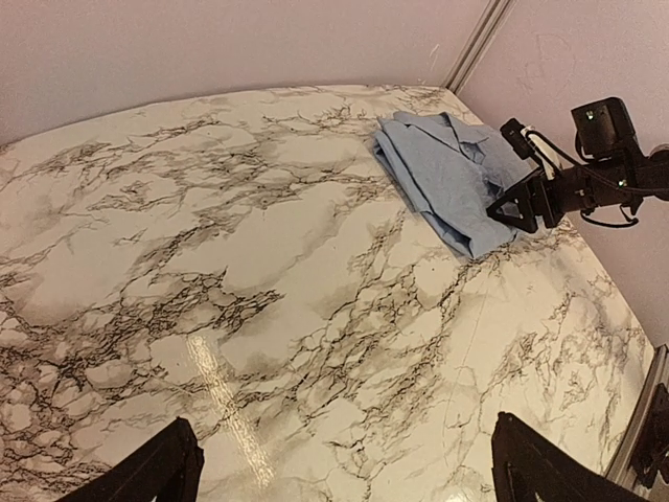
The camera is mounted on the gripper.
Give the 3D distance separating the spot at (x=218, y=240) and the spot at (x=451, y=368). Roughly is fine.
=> About 10 inches
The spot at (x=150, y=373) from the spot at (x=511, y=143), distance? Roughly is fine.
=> About 19 inches
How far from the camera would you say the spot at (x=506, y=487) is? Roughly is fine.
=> About 3 inches
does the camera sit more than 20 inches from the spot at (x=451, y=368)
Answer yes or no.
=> No
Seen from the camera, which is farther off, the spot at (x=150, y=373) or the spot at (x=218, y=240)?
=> The spot at (x=218, y=240)
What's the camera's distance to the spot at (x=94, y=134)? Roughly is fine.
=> About 13 inches
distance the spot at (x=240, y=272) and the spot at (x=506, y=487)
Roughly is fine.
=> About 11 inches
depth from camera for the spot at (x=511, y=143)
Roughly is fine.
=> About 16 inches
